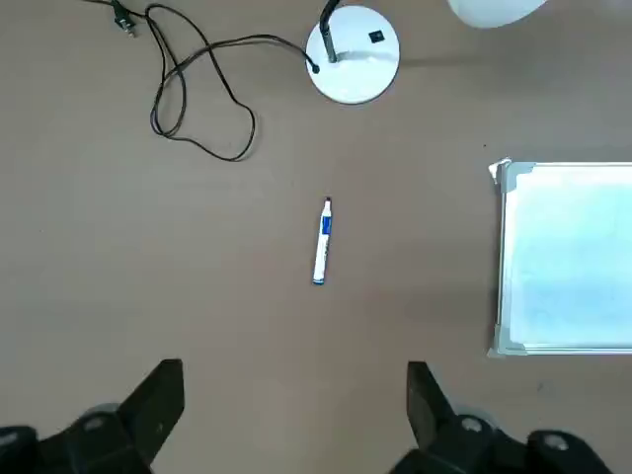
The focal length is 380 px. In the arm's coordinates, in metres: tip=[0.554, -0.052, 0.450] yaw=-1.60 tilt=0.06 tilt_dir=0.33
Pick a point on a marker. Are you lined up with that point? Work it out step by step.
Marker: at (326, 216)
Spot straight below the gripper: (323, 256)
Gap right in the picture: about 0.004 m
Gap up in the picture: about 0.061 m
Picture right, in the arm's axes = (cos(yaw), sin(yaw)) = (cos(-1.60), sin(-1.60)) = (-0.029, -1.000)
Picture up, in the arm's axes = (-sin(yaw), cos(yaw)) = (1.000, -0.029)
Move = gap right * picture right + gap up * picture up = 0.004 * (-0.029, -1.000) + 0.061 * (1.000, -0.029) = (0.061, -0.006) m
Goal = tip + move = (0.554, -0.052) + (0.061, -0.006) = (0.615, -0.058) m
Length of the move = sqrt(0.061^2 + (-0.006)^2) = 0.061 m
Lined up (within 0.02 m)? 0.061 >= 0.02, so no
